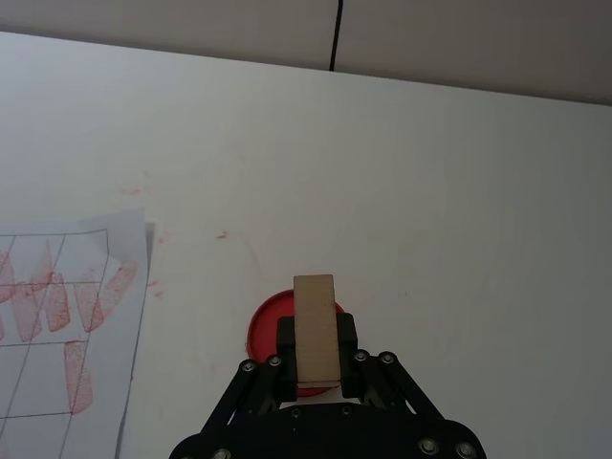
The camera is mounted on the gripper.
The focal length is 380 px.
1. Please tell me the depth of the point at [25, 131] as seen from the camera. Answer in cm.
~30.5 cm
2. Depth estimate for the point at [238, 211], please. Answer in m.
~0.291 m
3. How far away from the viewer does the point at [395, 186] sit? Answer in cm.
~32.0 cm
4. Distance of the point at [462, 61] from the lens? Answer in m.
~0.403 m
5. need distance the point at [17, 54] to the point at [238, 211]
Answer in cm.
~27.4 cm
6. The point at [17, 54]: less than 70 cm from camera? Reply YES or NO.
YES
